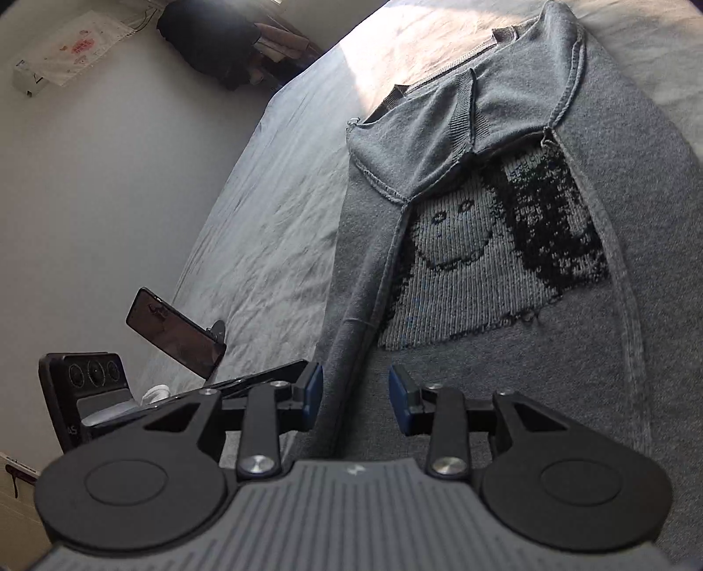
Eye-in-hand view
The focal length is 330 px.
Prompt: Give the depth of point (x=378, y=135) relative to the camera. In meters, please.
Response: Roughly 0.342 meters from the viewpoint.

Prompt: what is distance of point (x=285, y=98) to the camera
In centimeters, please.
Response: Its depth is about 127.3 centimeters.

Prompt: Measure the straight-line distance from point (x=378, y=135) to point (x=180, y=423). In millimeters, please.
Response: Somewhere around 351 millimeters.

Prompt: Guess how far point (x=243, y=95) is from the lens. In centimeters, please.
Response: About 211.4 centimeters from the camera.

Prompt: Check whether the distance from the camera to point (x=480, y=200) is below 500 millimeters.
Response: Yep.

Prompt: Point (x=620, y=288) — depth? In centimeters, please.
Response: It's about 10.7 centimeters away.

